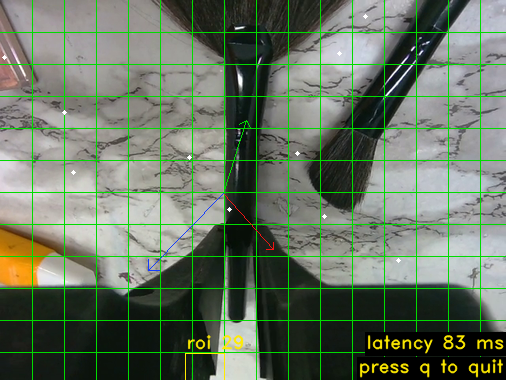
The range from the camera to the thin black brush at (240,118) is 11.6 centimetres.
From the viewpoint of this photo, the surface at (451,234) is 14.3 centimetres away.
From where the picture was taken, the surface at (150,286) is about 8.0 centimetres away.
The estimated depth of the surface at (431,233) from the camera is 14.5 centimetres.
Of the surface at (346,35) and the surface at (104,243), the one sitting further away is the surface at (104,243).
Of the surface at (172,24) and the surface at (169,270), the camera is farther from the surface at (172,24).
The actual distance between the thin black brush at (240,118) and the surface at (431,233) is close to 10.5 centimetres.
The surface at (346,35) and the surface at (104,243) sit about 16.6 centimetres from each other.
